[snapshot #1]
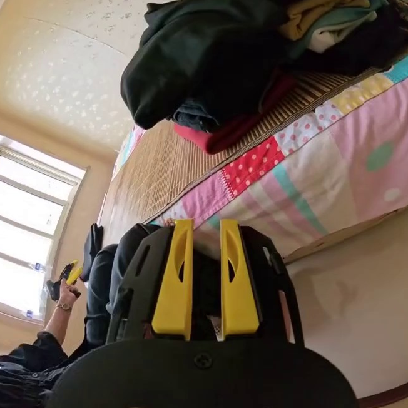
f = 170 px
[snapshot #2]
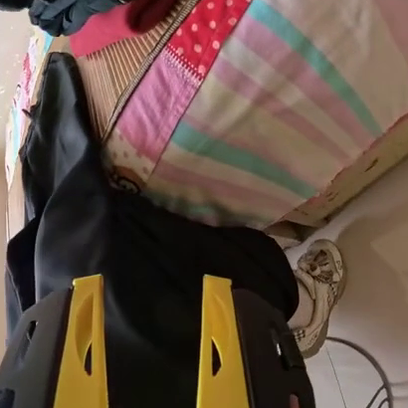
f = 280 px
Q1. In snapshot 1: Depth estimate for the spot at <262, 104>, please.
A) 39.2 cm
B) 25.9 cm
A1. B) 25.9 cm

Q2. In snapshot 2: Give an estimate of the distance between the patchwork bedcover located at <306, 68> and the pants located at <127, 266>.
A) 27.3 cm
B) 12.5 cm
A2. A) 27.3 cm

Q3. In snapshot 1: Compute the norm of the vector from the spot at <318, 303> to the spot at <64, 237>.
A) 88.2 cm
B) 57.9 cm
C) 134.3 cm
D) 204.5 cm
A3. D) 204.5 cm

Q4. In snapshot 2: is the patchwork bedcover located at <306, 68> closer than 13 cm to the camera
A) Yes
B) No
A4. B) No

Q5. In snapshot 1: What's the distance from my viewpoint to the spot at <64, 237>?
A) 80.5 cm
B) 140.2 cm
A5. B) 140.2 cm

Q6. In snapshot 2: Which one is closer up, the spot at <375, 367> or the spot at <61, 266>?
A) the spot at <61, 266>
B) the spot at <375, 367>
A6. A) the spot at <61, 266>

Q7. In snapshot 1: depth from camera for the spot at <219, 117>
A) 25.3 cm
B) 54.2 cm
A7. A) 25.3 cm

